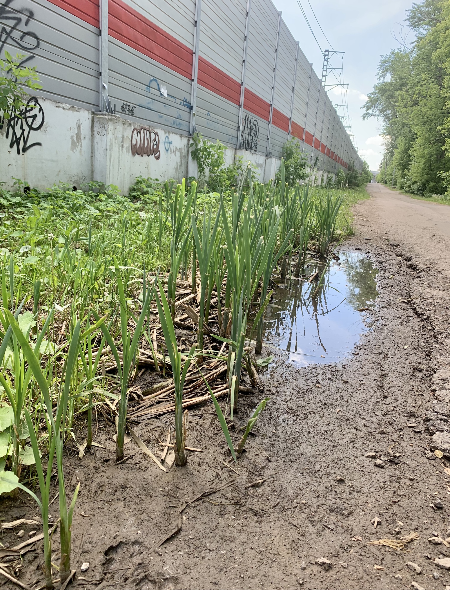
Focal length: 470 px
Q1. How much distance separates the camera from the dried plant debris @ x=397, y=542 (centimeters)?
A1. Depth: 136 centimeters.

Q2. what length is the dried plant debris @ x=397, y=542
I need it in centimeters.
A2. I'd guess 15 centimeters.

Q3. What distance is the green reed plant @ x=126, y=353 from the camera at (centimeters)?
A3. Estimated at 144 centimeters.

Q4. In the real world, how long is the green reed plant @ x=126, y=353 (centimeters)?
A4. It's 62 centimeters long.

